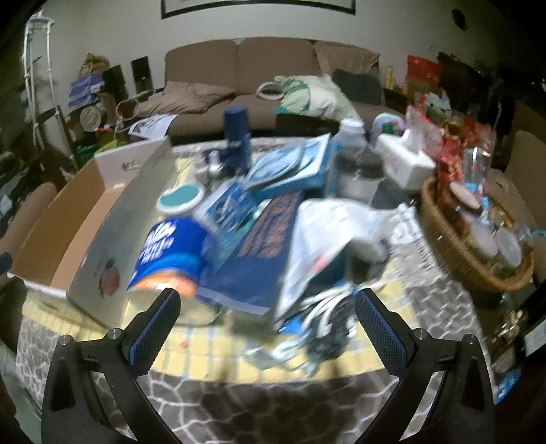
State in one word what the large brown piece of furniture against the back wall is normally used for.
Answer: Sitting
9 cm — is the patterned table at pixel x=212, y=400 closer than that to the camera? True or false?
Answer: false
Along the viewing direction, how far away is point x=306, y=107? [centimetres] Number only.
Answer: 90.9
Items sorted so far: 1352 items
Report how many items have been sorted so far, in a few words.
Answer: 1352 items
How much distance separates the camera from point x=392, y=347? [centimetres] Number only.
Answer: 6.3
Is the separation between point x=324, y=167 and the camera under 70 cm? True or false?
Answer: true
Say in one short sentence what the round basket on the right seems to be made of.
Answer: It seems to be made of woven wicker.
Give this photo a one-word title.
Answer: Clutter
